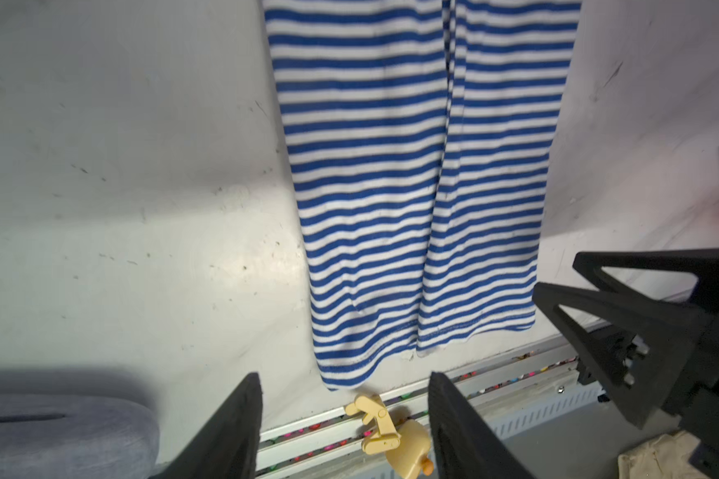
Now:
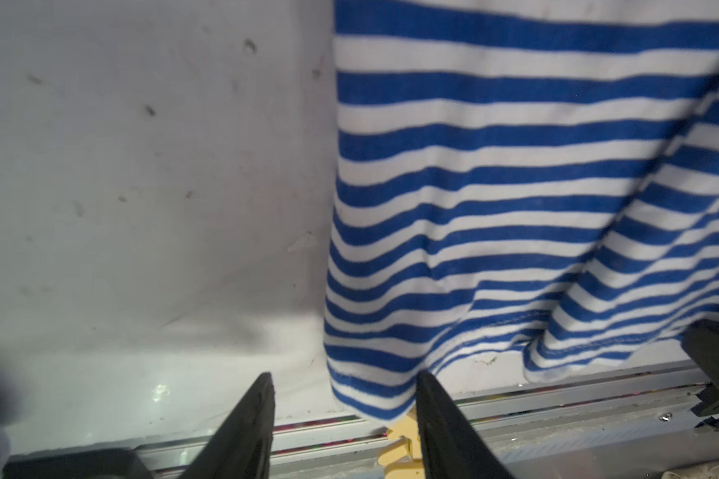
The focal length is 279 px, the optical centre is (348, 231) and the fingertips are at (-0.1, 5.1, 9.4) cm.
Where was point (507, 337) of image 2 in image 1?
[405, 337]
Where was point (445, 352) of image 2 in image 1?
[375, 349]
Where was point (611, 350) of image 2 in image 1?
[455, 333]
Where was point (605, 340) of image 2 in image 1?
[448, 328]
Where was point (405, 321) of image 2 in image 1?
[348, 333]
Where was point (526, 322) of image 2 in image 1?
[411, 327]
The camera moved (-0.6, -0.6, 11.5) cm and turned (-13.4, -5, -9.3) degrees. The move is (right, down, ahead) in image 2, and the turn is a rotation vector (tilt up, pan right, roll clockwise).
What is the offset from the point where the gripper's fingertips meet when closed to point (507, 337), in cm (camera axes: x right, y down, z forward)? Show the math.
Same point in image 1: (405, 337)
Lens distortion: small
With the camera's turn undone = (405, 337) rotated by (13.4, 5, 9.3) degrees = (414, 278)
Shift in x = 414 - 507 = -93 px
Pixels from centre = 414 - 348 = 66 px
Depth = (focal length * move right - pixels from centre * move ahead) / shift = (279 * (-0.6) - 66 * 11.5) / (-93) = (-167.4 - 759) / (-93) = -926.4 / (-93) = 10.0 cm
Right of the camera ~ 5.7 cm
Down from the camera ~ 3.5 cm
From the fingertips = (right, down, depth) - fingertips = (5.7, 3.5, 10.0) - (-0.1, 5.1, 9.4) = (5.8, -1.6, 0.6) cm
Between the fingers? no
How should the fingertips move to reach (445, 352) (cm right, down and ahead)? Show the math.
Same point in image 1: (375, 349)
Lens distortion: small, but non-square pixels can throw off triangulation
Depth by eye ~ 10.2 cm
Right of the camera ~ 3.5 cm
Down from the camera ~ 4.1 cm
From the fingertips = (right, down, depth) - fingertips = (3.5, 4.1, 10.2) - (-0.1, 5.1, 9.4) = (3.6, -1.0, 0.8) cm
Between the fingers? maybe
